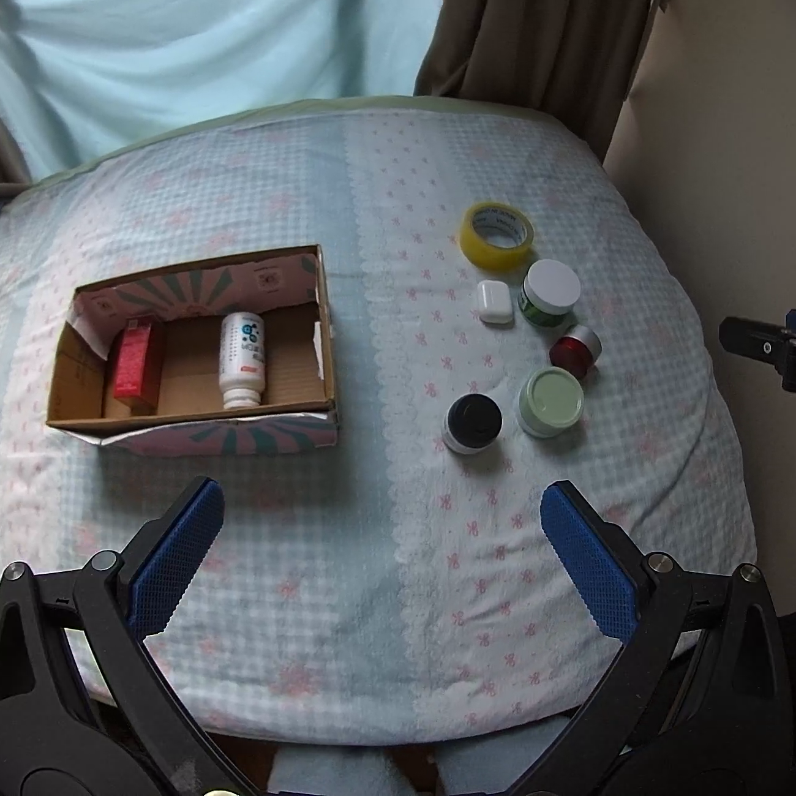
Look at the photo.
Tell me the distance between the camera and the white bottle.
A: 798 millimeters
B: 1181 millimeters
C: 540 millimeters
D: 365 millimeters
D: 365 millimeters
Would you say the white earbud case or the black-lidded jar at 473,422 is farther from the camera?
A: the white earbud case
B: the black-lidded jar
A: the white earbud case
What's the range from the camera to the white-lidded green jar at 550,294?
A: 398 millimeters
B: 622 millimeters
A: 398 millimeters
Would you mind estimating how wide the black-lidded jar at 473,422 is?
A: 64 millimeters
B: 45 millimeters
A: 64 millimeters
Which is farther away in this picture, the checked bedspread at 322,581 or the red jar at 574,349?
A: the red jar
B: the checked bedspread
A: the red jar
Estimate depth: the cardboard box.
A: 473 millimeters
B: 327 millimeters
C: 683 millimeters
B: 327 millimeters
